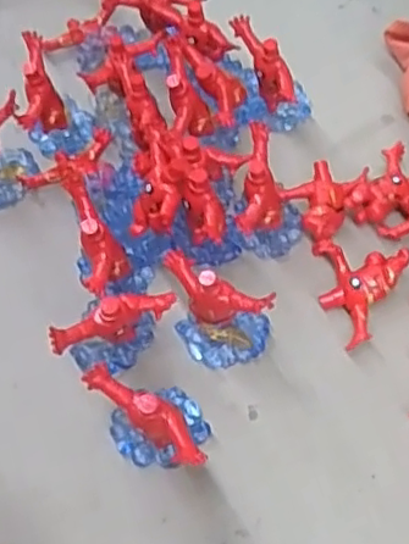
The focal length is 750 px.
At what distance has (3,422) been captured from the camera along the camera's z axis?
12.31 inches

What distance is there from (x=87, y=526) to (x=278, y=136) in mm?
200

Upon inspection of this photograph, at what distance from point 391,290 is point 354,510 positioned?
0.307 feet

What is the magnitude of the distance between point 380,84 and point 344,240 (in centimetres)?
9.7

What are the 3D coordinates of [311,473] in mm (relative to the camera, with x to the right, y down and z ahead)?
(42, 79, 296)

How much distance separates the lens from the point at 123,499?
298mm

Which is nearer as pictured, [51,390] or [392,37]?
[51,390]

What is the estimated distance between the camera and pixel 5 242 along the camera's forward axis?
0.36m

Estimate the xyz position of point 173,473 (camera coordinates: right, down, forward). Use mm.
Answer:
(-12, 80, 301)

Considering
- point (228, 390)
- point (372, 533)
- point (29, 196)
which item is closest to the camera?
point (372, 533)

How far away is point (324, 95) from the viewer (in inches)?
15.16

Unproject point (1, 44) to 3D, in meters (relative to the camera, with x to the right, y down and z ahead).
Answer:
(-0.113, -0.128, 0.417)

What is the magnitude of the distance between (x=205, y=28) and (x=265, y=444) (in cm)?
20.0

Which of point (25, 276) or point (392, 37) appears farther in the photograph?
point (392, 37)

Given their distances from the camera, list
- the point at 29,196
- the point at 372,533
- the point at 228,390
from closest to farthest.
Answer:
the point at 372,533 < the point at 228,390 < the point at 29,196

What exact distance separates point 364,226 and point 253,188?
66 millimetres

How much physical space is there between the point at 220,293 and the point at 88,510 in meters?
0.10

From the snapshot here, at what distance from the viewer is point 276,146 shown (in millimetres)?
369

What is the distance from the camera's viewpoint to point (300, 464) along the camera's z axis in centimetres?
29.8

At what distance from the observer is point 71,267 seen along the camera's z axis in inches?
13.55

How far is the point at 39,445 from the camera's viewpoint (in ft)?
1.01

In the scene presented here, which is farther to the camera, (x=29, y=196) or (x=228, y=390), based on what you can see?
(x=29, y=196)

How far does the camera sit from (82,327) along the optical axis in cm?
28.8
